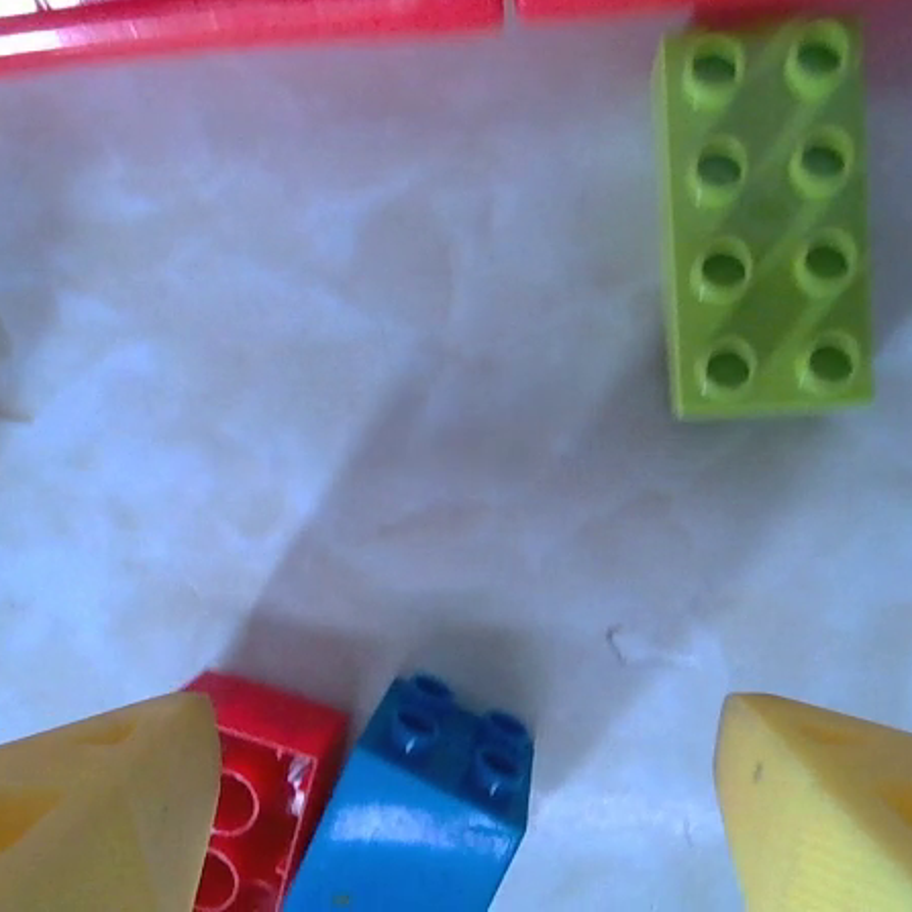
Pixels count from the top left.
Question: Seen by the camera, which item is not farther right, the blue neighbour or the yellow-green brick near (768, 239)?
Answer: The blue neighbour

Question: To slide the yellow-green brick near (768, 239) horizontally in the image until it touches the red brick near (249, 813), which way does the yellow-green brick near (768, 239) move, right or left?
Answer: Left

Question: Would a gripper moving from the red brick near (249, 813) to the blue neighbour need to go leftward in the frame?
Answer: No

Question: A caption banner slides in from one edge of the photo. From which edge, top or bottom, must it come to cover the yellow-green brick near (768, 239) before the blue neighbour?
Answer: Top

